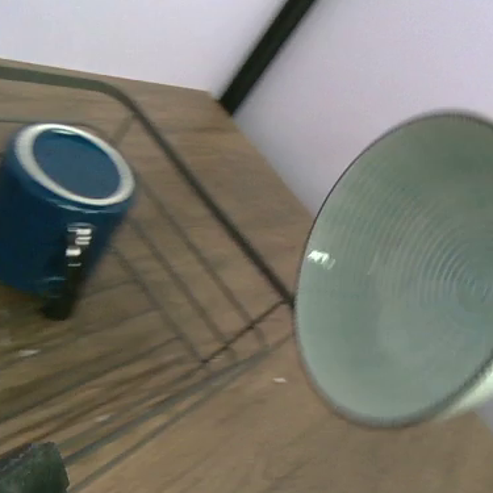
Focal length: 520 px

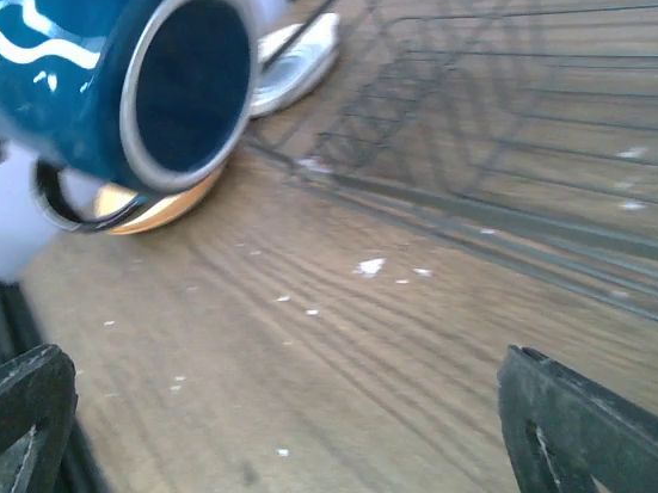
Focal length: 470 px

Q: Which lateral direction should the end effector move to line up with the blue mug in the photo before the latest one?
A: Left.
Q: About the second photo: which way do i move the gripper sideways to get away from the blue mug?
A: Right.
